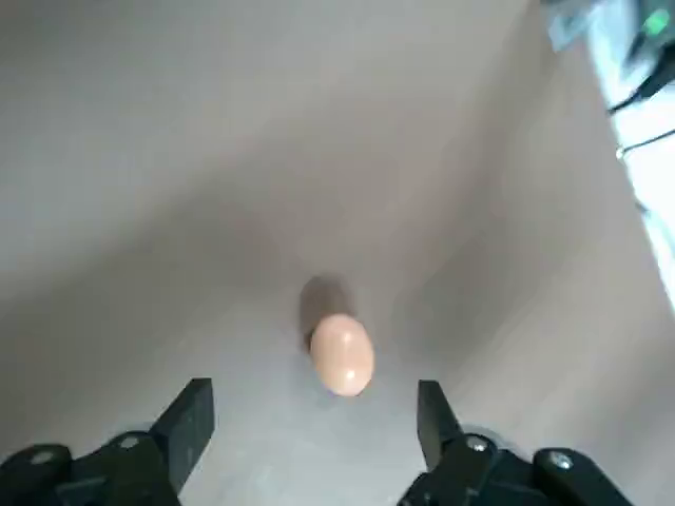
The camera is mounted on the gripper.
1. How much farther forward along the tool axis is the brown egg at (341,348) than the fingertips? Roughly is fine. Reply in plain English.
Depth-wise, along the approach, the brown egg at (341,348) lies in front of the fingers by 4in.
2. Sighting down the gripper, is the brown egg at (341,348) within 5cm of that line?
yes
